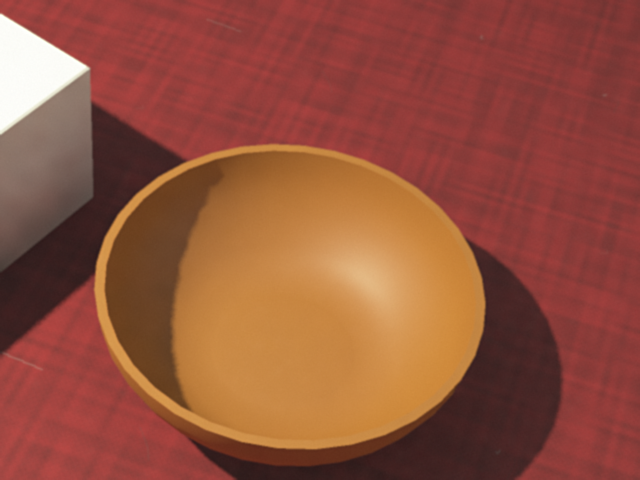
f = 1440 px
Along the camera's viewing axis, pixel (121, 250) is 47.4cm out.
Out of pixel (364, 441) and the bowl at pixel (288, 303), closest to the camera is pixel (364, 441).
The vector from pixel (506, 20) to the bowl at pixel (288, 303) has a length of 19.1cm.
